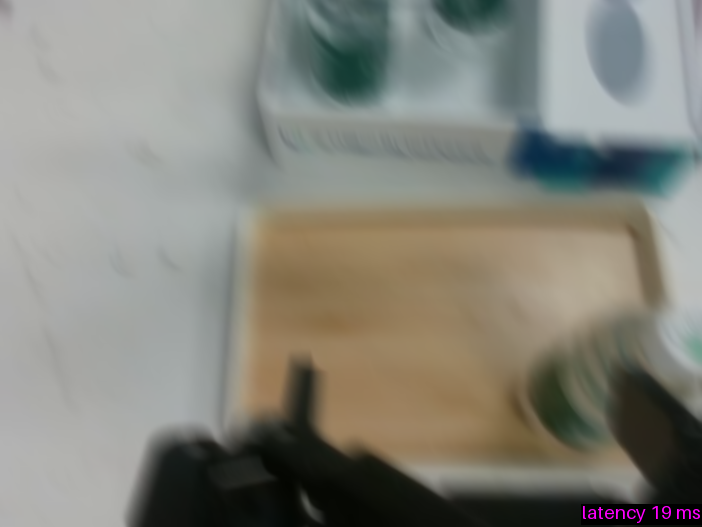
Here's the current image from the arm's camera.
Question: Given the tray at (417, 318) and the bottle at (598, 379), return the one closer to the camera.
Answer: bottle

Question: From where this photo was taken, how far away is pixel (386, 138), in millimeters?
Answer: 485

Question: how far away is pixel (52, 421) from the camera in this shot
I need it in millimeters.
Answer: 468

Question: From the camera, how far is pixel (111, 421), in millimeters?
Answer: 466

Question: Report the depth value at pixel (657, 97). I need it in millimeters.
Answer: 464

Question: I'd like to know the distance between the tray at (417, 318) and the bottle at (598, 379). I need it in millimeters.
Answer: 156

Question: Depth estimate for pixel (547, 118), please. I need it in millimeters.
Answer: 456

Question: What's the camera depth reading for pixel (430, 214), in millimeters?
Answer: 513

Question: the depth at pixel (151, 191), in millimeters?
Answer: 530

